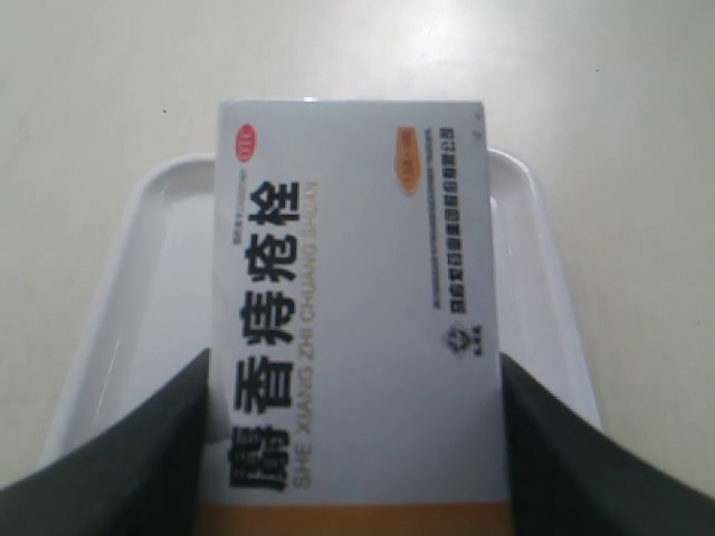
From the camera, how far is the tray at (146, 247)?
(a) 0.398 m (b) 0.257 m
(b) 0.257 m

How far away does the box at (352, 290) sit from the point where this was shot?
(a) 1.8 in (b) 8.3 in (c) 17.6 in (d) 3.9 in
(d) 3.9 in

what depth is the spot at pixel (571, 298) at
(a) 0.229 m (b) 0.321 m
(a) 0.229 m

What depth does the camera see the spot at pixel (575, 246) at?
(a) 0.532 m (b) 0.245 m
(b) 0.245 m

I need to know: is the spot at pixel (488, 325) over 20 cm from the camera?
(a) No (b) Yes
(a) No

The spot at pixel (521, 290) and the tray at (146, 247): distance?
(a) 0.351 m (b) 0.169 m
(b) 0.169 m

